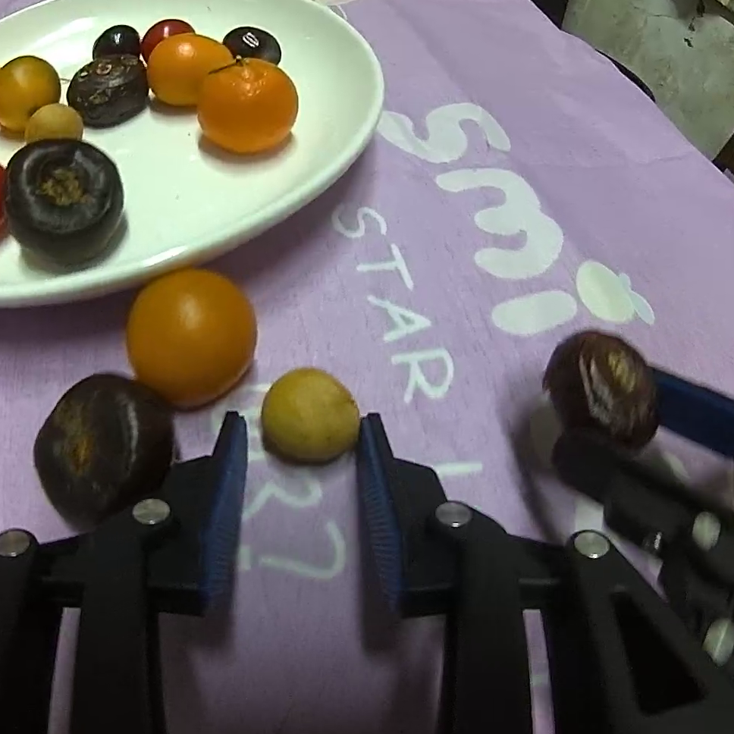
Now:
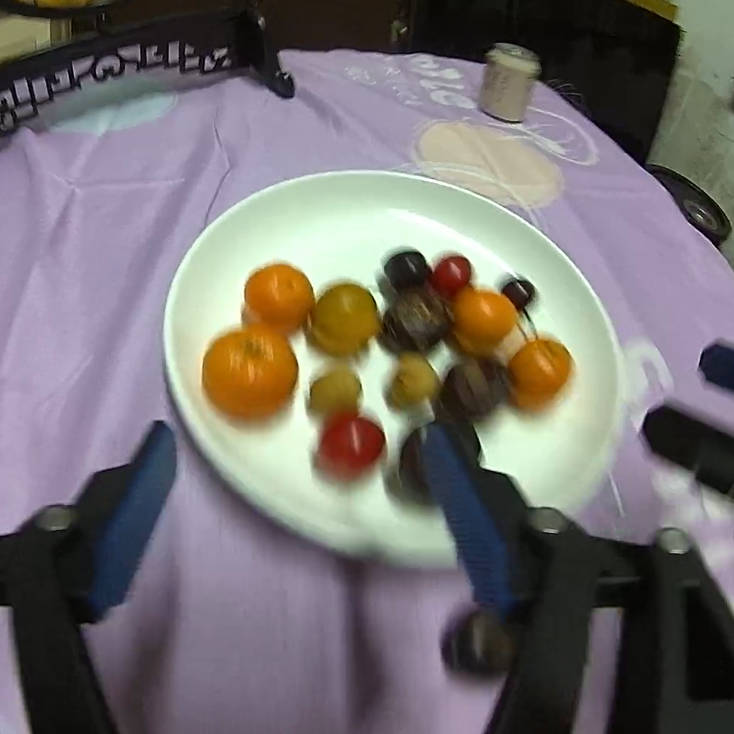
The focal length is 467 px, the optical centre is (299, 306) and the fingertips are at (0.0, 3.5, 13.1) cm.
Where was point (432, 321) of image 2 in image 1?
[111, 74]
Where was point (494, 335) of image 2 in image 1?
[192, 76]
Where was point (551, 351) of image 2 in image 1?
[252, 71]
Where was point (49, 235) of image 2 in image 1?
out of view
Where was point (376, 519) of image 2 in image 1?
out of view
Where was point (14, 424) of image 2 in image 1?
out of view
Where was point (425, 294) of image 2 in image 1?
[120, 57]
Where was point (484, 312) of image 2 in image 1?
[180, 54]
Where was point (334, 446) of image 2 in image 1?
out of view
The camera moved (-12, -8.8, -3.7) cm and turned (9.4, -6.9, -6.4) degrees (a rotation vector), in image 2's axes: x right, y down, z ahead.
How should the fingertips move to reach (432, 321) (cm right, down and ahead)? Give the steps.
In image 1: (111, 74)
Lens distortion: too large to triangulate
Depth ≈ 24.2 cm
Right of the camera ≈ 7.1 cm
Down from the camera ≈ 0.8 cm
Offset = (right, down, depth) - fingertips = (7.1, 0.8, 24.2) - (0.0, 3.5, 13.1) = (7.1, -2.7, 11.1) cm
Between the fingers? no
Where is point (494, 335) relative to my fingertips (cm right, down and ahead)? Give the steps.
In image 1: (192, 76)
Lens distortion: too large to triangulate
Depth ≈ 23.9 cm
Right of the camera ≈ 10.6 cm
Down from the camera ≈ 1.6 cm
Offset = (right, down, depth) - fingertips = (10.6, 1.6, 23.9) - (0.0, 3.5, 13.1) = (10.6, -1.9, 10.8) cm
Between the fingers? no
